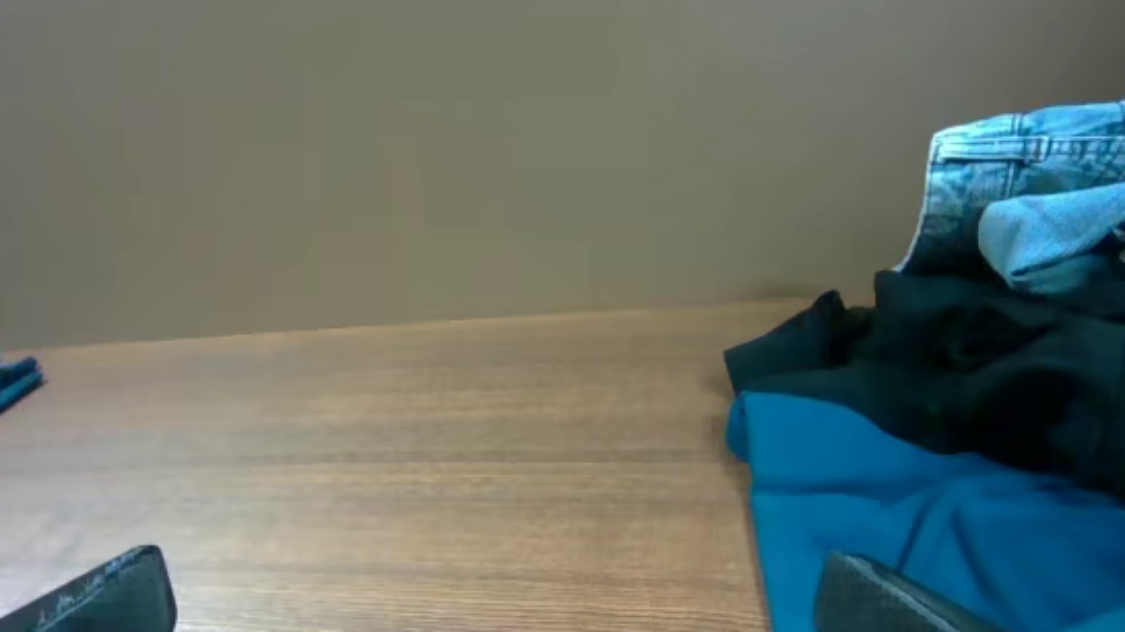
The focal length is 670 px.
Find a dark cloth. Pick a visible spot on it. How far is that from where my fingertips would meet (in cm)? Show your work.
Where the fingertips would meet: at (508, 582), depth: about 9.5 cm
Dark cloth: at (1018, 378), depth: about 29.1 cm
Forward = object depth - fingertip depth = 29.1 - 9.5 = 19.6 cm
Right of the fingertips: about 22.4 cm
Down from the fingertips: about -1.6 cm
Total distance = sqrt(forward^2 + right^2 + down^2) = sqrt(19.6^2 + 22.4^2 + (-1.6)^2) = 29.8 cm
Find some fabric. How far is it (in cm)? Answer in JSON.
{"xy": [1064, 149], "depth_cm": 33.8}
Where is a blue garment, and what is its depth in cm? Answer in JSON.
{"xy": [1049, 558], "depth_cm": 26.9}
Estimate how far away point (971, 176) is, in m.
0.361
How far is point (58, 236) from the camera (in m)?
0.686
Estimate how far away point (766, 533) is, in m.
0.337
